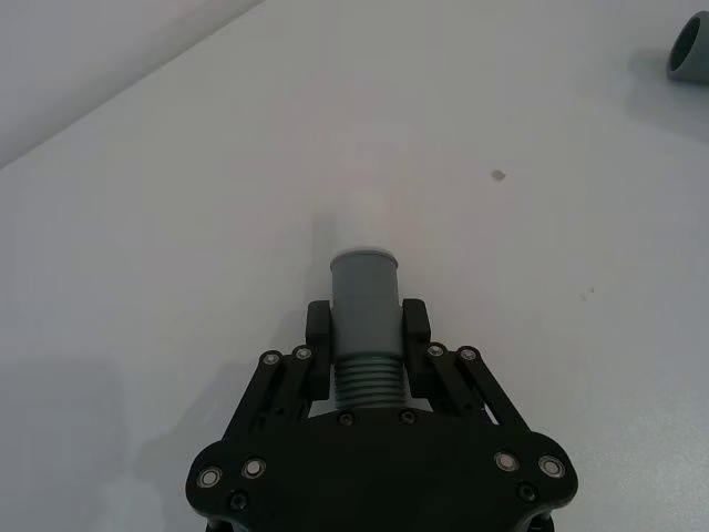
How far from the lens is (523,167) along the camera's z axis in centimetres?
20.2

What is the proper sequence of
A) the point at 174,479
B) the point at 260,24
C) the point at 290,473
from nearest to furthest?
the point at 290,473, the point at 174,479, the point at 260,24

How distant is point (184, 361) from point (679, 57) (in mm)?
276

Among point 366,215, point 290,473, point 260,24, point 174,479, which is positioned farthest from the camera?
point 260,24

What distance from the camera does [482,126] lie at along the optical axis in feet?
0.702

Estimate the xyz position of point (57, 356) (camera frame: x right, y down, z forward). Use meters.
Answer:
(-0.117, 0.035, 0.171)

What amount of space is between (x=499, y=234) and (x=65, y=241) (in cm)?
19.1

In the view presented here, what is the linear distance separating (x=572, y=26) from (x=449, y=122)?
103 mm

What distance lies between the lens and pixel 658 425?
0.498ft

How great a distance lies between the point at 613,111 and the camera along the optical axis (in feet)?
0.706

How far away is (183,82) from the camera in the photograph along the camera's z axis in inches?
9.13

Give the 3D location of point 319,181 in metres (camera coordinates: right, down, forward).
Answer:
(-0.016, -0.040, 0.204)

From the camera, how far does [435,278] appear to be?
180mm

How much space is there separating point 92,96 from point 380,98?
17.0cm

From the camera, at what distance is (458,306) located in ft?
0.573

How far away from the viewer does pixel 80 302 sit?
7.09 inches

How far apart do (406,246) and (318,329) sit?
5.8 cm

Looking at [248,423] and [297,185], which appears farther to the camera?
[297,185]

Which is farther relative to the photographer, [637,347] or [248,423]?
[637,347]

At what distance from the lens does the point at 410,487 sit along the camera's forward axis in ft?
0.302

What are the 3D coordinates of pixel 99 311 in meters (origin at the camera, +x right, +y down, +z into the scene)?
(-0.105, 0.018, 0.178)

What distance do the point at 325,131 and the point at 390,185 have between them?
0.045 meters

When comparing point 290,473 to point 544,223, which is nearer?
point 290,473
